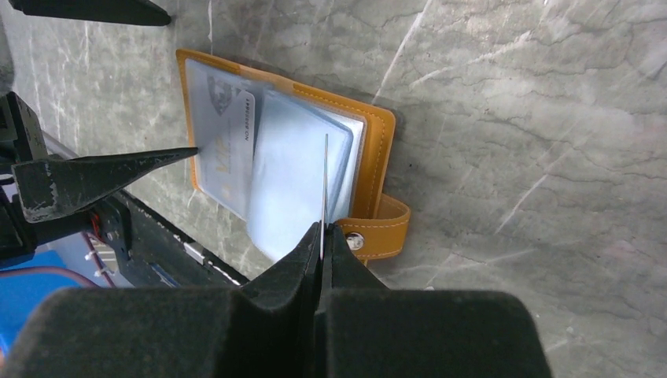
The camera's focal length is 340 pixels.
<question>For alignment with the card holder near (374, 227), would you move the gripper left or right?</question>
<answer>right</answer>
